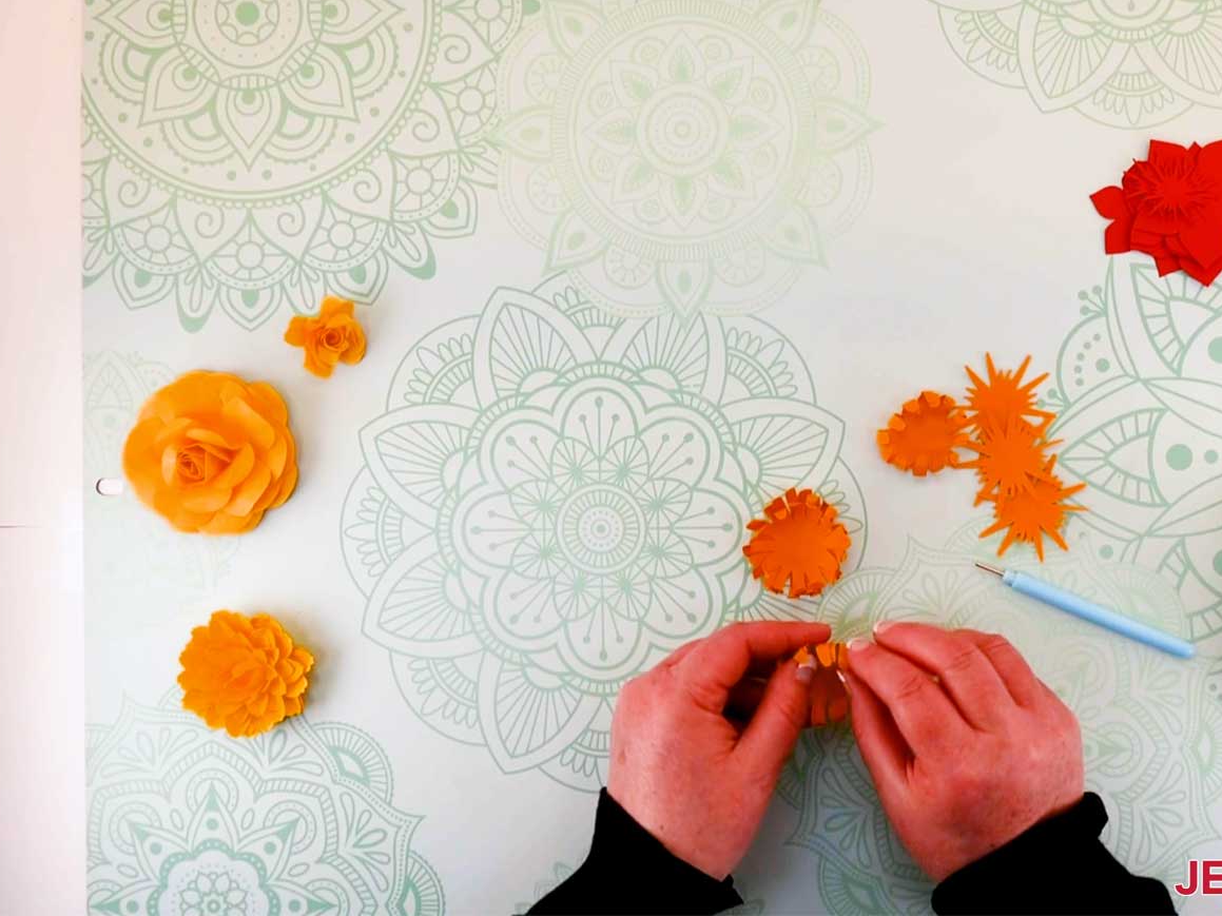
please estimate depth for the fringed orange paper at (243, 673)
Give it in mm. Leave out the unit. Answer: 552
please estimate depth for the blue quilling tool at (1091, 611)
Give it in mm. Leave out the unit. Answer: 553
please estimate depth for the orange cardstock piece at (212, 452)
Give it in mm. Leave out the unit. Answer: 547
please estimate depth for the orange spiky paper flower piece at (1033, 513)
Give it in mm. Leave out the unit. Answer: 560
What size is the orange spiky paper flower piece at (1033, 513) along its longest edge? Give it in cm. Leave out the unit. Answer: 5.6
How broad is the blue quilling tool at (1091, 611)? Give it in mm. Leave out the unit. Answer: 9
